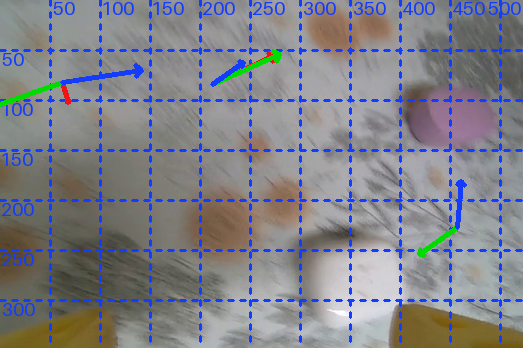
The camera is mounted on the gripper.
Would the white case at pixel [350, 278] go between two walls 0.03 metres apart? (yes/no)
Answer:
No.
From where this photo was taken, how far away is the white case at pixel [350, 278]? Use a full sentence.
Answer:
The white case at pixel [350, 278] is at a depth of 0.201 metres.
